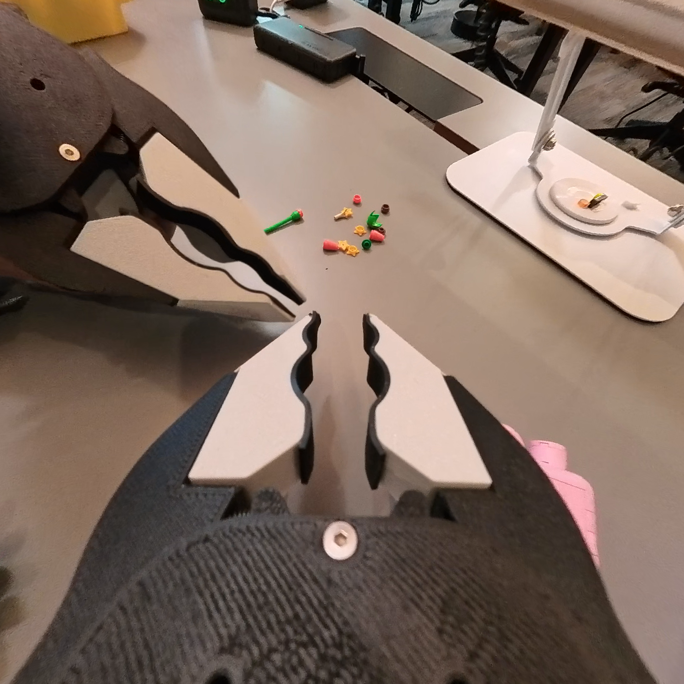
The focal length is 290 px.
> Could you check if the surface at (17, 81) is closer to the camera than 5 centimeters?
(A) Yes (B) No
B
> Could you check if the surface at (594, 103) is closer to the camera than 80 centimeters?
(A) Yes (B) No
B
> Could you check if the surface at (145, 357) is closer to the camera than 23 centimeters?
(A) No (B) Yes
B
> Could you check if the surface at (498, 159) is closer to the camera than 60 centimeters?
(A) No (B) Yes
B
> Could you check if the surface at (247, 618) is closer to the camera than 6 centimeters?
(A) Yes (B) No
A
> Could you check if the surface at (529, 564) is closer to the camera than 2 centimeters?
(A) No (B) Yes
A
